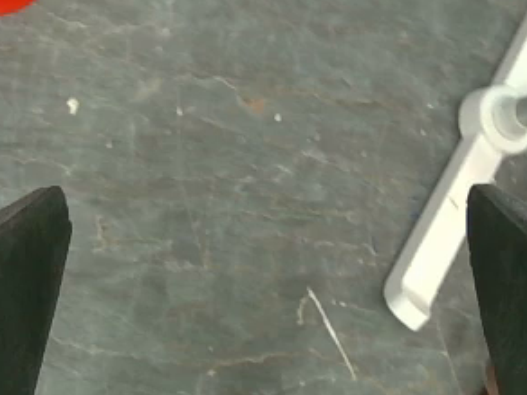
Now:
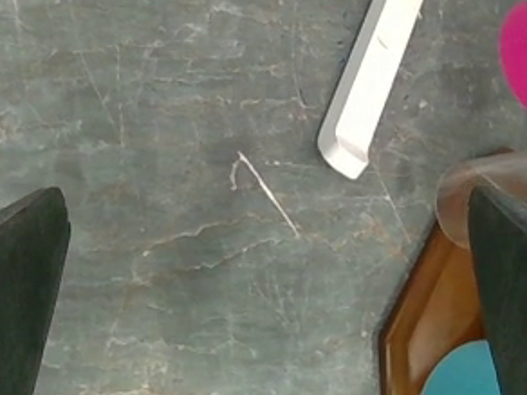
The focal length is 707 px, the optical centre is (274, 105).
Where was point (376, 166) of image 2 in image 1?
[437, 321]
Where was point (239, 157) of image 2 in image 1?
[308, 294]
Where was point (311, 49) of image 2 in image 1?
[387, 201]
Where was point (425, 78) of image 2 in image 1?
hidden
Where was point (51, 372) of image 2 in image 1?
out of view
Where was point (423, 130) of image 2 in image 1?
hidden
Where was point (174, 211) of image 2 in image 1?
[242, 337]
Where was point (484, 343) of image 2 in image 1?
out of view
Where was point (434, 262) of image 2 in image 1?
out of view
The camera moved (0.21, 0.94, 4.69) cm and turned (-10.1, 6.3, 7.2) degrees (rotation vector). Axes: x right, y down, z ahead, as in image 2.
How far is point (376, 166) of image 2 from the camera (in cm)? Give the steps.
Match in image 1: (437, 321)
Lens distortion: small
Corrected for the turn = (437, 321) rotated by (10.1, -6.3, -7.2) degrees = (369, 172)
Shift in x = 369 - 376 = -7 px, too small to triangulate
Depth ≈ 49.6 cm
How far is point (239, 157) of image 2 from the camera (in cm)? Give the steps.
Match in image 1: (308, 294)
Lens distortion: small
Corrected for the turn = (308, 294) rotated by (10.1, -6.3, -7.2) degrees = (245, 165)
Shift in y = 165 - 157 = 8 px, too small to triangulate
Depth ≈ 45.1 cm
